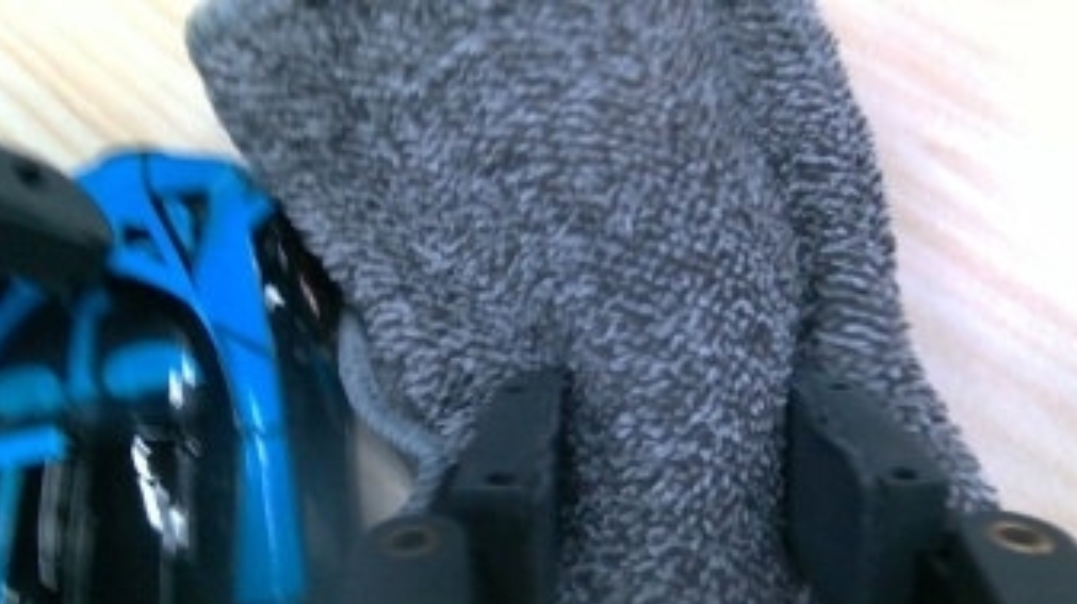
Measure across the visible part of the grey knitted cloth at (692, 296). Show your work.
Actual size ≈ 8.0 cm
Edges: (378, 428), (885, 216)
Size in the image = sqrt((885 - 378)^2 + (428 - 216)^2) = 550 px
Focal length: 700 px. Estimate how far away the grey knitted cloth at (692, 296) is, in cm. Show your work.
Depth = focal length * actual size / size in the image = 700 * 8.0 / 550 = 10.2 cm
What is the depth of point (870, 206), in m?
0.104
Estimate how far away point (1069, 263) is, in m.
0.136
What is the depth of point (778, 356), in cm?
9.6
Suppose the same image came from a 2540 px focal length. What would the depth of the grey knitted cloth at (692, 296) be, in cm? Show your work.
Depth = focal length * actual size / size in the image = 2540 * 8.0 / 550 = 36.9 cm
